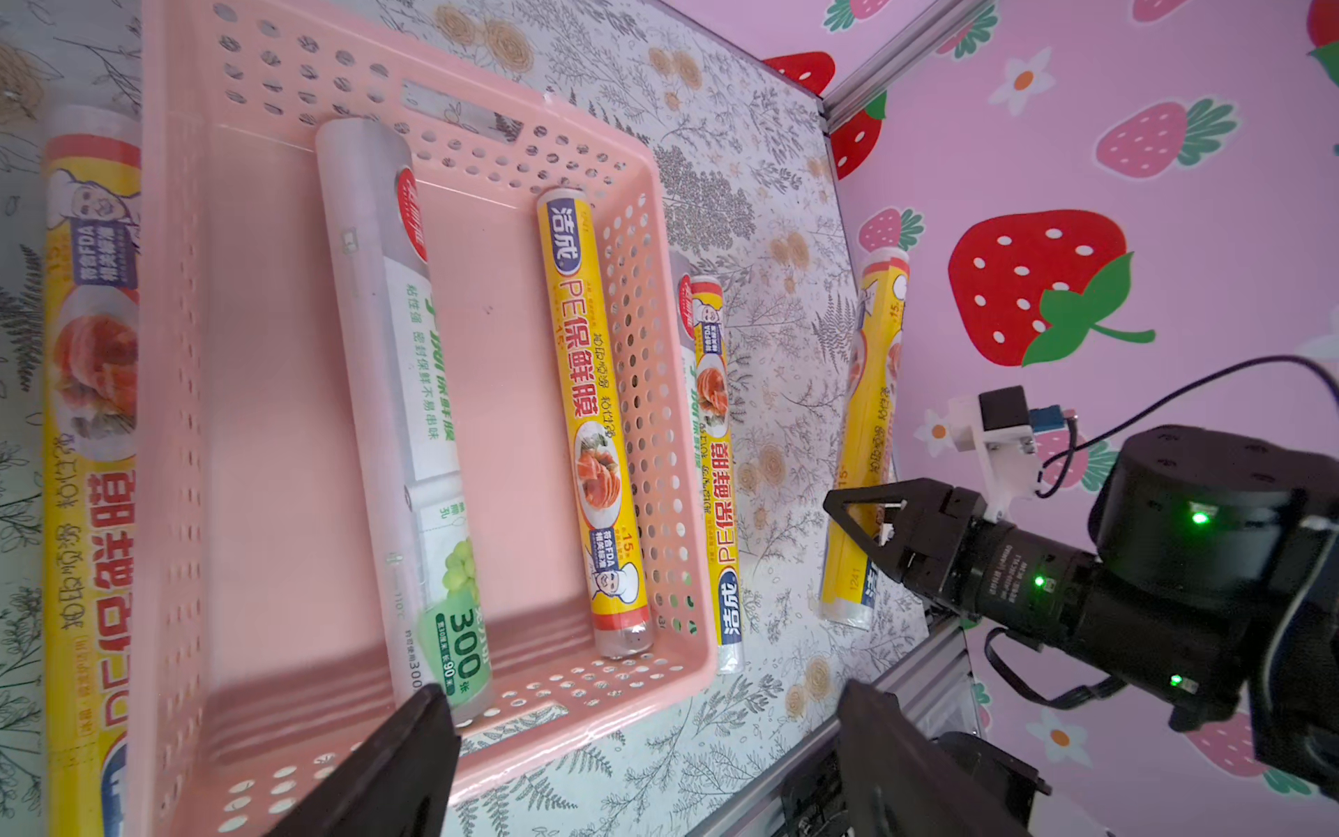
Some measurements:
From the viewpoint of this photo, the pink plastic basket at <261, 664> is 8.9 inches away.
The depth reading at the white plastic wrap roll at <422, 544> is 9.3 inches.
